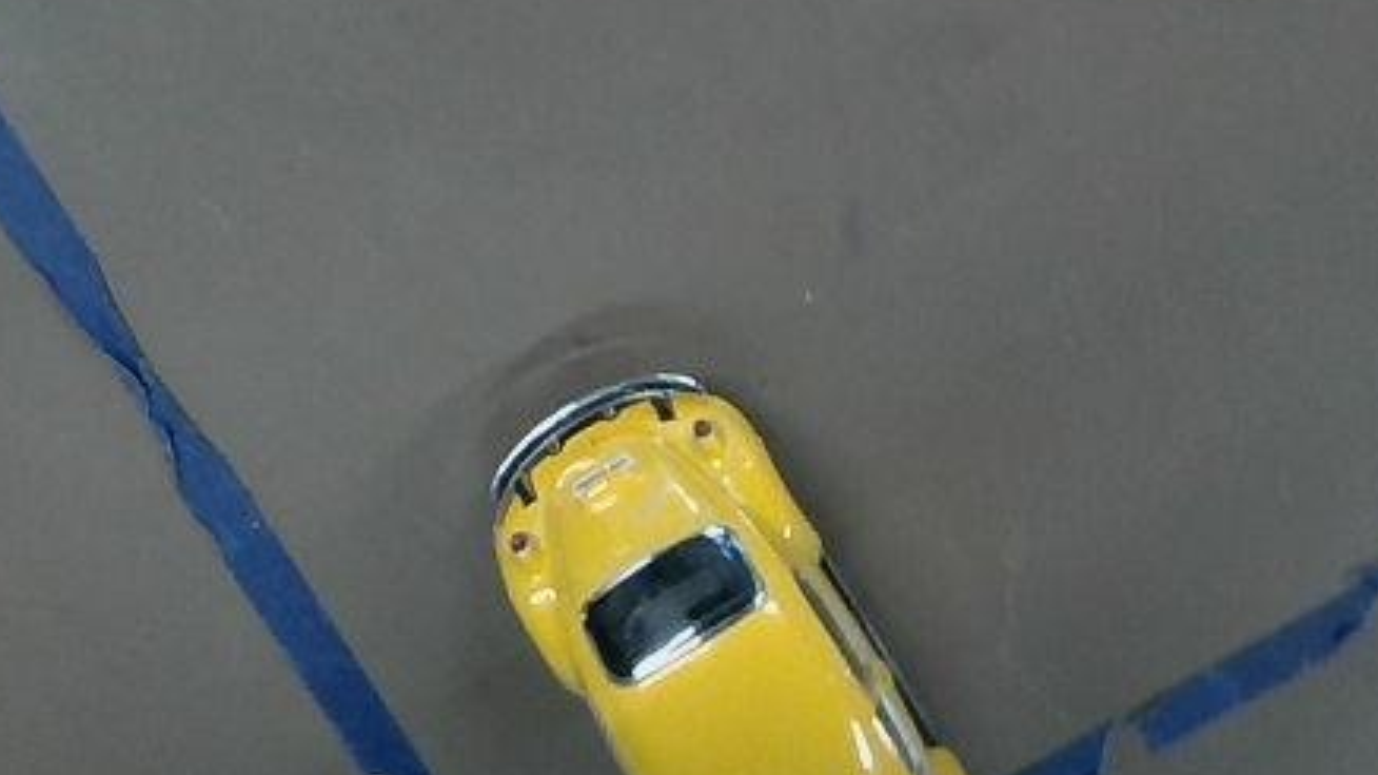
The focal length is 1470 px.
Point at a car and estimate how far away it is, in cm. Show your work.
Pixel: (674, 589)
Edges: (631, 773), (868, 627)
Apparent size = sqrt((868 - 631)^2 + (773 - 627)^2) = 278 px
Physical size ≈ 4.4 cm
Distance from the camera = focal length * physical size / apparent size = 1470 * 4.4 / 278 = 23.3 cm
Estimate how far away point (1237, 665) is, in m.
0.27
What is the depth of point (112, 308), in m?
0.24
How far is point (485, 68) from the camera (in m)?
0.24
